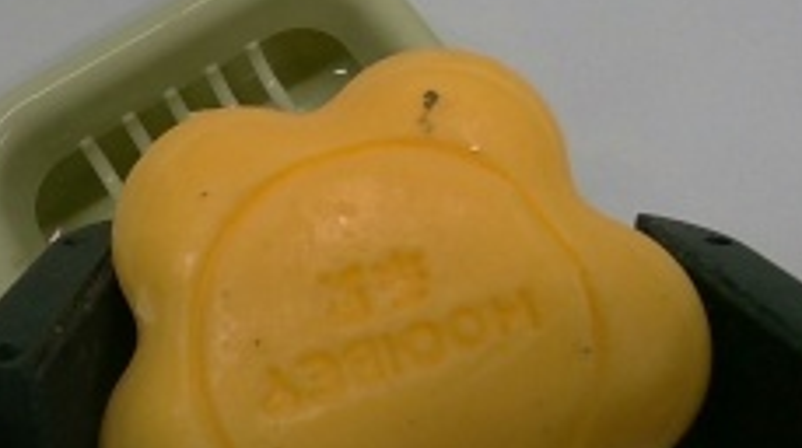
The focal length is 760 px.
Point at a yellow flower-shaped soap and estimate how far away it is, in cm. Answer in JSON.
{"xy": [422, 362], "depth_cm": 6.4}
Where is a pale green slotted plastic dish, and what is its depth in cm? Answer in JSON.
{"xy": [274, 29], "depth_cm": 13.9}
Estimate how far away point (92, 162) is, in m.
0.137
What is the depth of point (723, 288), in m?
0.078
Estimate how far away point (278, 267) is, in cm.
6.6
